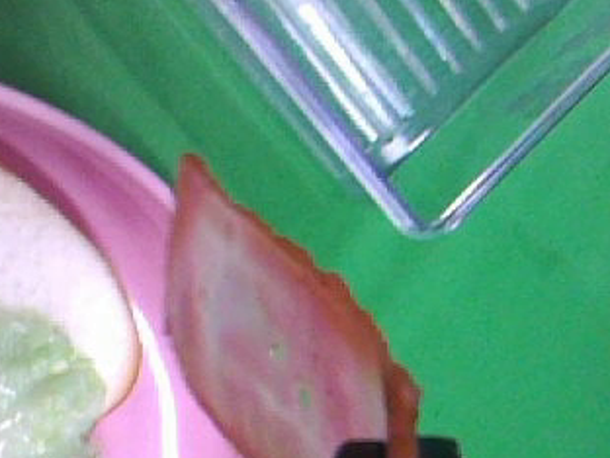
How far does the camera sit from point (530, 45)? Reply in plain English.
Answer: The range from the camera to point (530, 45) is 0.305 m.
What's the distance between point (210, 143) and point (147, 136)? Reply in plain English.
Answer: Measured point to point, point (210, 143) and point (147, 136) are 0.017 m apart.
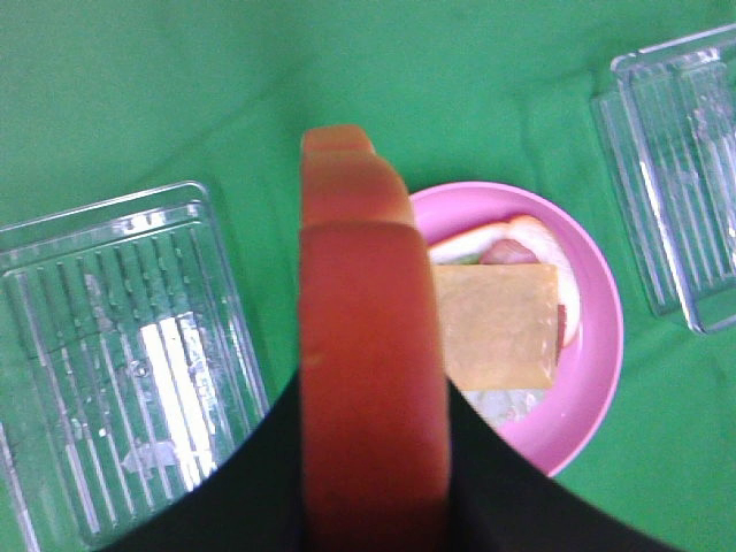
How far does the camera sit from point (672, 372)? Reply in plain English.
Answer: The range from the camera to point (672, 372) is 0.427 m.
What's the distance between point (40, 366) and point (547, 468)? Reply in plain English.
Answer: Measured point to point, point (40, 366) and point (547, 468) are 0.322 m apart.
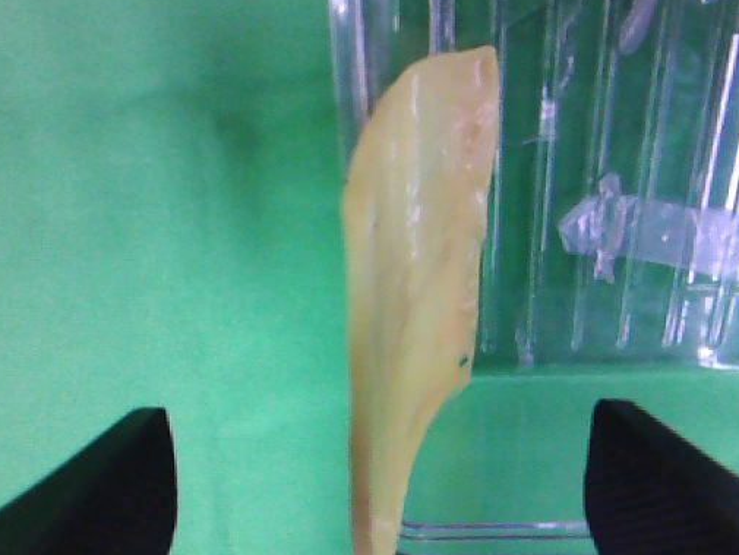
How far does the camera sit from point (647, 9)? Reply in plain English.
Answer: The range from the camera to point (647, 9) is 0.140 m.
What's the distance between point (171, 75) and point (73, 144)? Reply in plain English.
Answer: Measured point to point, point (171, 75) and point (73, 144) are 0.028 m apart.
